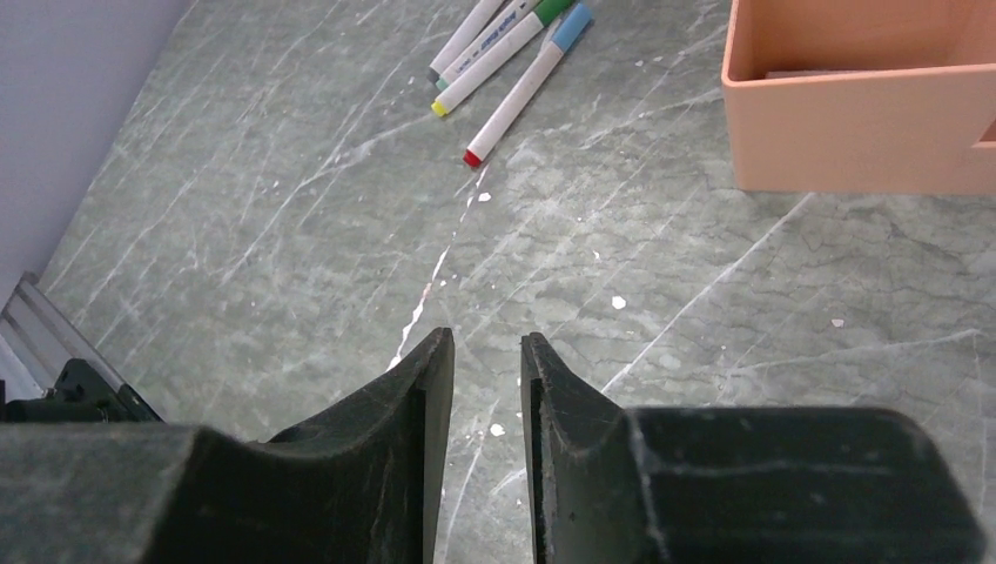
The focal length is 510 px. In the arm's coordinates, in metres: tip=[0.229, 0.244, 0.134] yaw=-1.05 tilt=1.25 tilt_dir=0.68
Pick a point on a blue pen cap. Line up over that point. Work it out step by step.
Blue pen cap: at (562, 35)
Where the gripper would land: (608, 391)
Gap right in the image ≈ -0.011 m
Gap up in the image ≈ 0.221 m
Image right, in the arm's axes = (cos(yaw), sin(yaw)) = (cos(-1.05), sin(-1.05)) = (0.498, -0.867)
Image up, in the arm's axes = (-sin(yaw), cos(yaw)) = (0.867, 0.498)
Move = gap right × image right + gap up × image up = -0.011 × (0.498, -0.867) + 0.221 × (0.867, 0.498) = (0.186, 0.120) m
Goal = tip + move = (0.229, 0.244) + (0.186, 0.120) = (0.415, 0.364) m
Length of the move = √(0.186² + 0.120²) = 0.221 m
Already lined up (within 0.02 m)? 0.221 ≥ 0.02, so no
